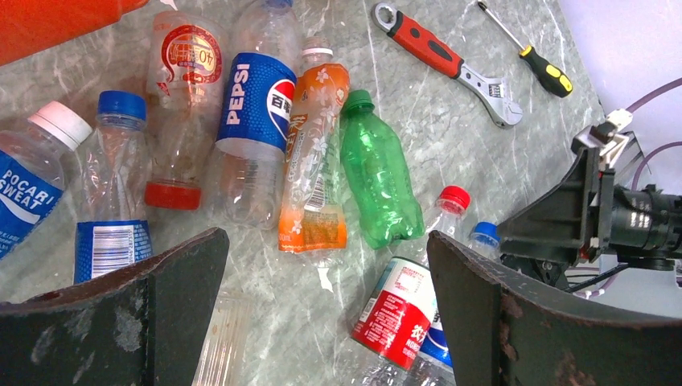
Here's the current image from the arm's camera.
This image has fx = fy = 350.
If only the right half of the picture were blacked out, would the orange bottle located at (41, 23) be mostly blacked out too?
no
After a horizontal flip of the picture, would the orange bottle located at (41, 23) sit further to the right or left than the green bottle located at (372, 157)?
right
